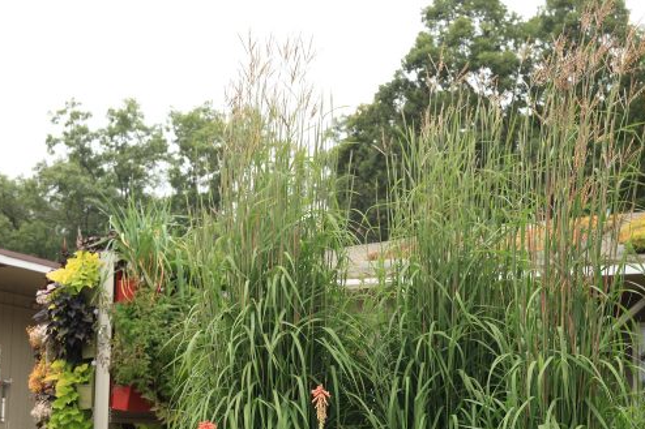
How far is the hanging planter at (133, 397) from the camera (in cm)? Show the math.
Edge pixels: (110, 400), (151, 404)
Physical size ≈ 23.4 cm
Apparent size = √((151 − 110)² + (404 − 400)²) = 41 px
Focal length ≈ 1010 px
Depth = focal length × physical size / apparent size = 1010 × 23.4 / 41 = 576.4 cm
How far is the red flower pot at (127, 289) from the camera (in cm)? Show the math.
Edge pixels: (122, 272), (122, 302)
Physical size ≈ 17.4 cm
Apparent size = 302 − 272 = 30 px
Depth = focal length × physical size / apparent size = 1010 × 17.4 / 30 = 585.8 cm
